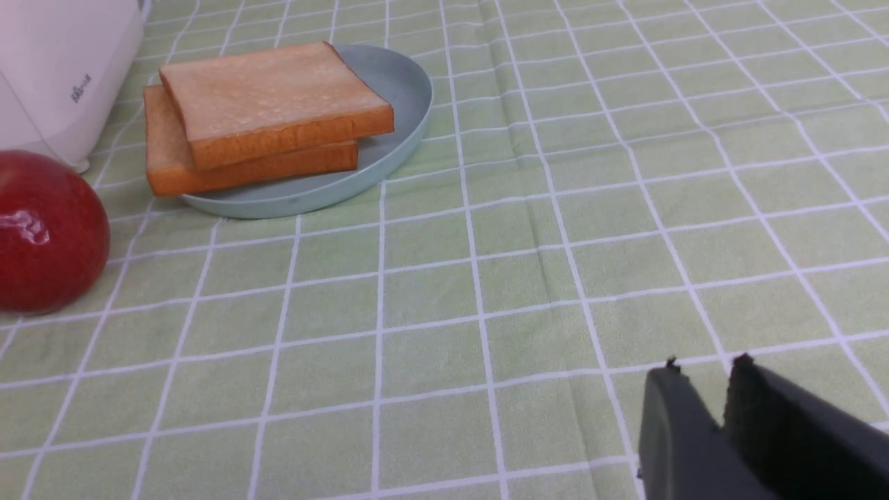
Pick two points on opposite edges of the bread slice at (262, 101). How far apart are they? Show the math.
True size ≈ 11.0 cm
Opposite edges: (180, 118), (363, 81)
Apparent size = sqrt((363 - 180)^2 + (118 - 81)^2) = 187 px
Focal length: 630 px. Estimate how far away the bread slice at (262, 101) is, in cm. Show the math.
Depth = focal length * true size / apparent size = 630 * 11.0 / 187 = 37.1 cm
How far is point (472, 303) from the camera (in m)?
0.298
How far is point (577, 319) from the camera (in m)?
0.282
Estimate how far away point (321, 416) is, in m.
0.264
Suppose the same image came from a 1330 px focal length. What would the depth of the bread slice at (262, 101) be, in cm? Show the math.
Depth = focal length * true size / apparent size = 1330 * 11.0 / 187 = 78.2 cm
